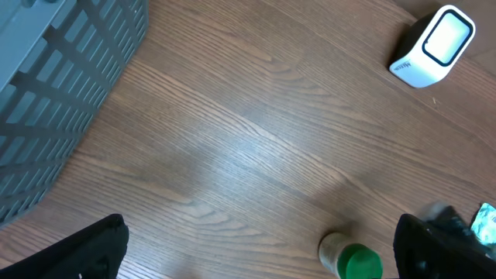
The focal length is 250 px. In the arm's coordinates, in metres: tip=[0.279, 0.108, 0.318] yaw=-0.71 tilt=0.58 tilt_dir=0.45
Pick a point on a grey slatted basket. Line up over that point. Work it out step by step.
Grey slatted basket: pixel (57, 81)
Spot straight below the gripper: (197, 174)
Error right in the image ≈ -0.126 m
Error up in the image ≈ 0.088 m
Image right, in the arm's axes = (cos(yaw), sin(yaw)) = (cos(-0.71), sin(-0.71)) = (0.758, -0.652)
Image up, in the arm's axes = (-sin(yaw), cos(yaw)) = (0.652, 0.758)
Move = error right × image right + error up × image up = -0.126 × (0.758, -0.652) + 0.088 × (0.652, 0.758) = (-0.038, 0.149) m
Target = tip + move = (0.279, 0.108) + (-0.038, 0.149) = (0.241, 0.257) m
Length of the move = √((-0.038)² + 0.149²) = 0.154 m
Lined up before the move (within 0.02 m)? 0.154 ≥ 0.02, so no
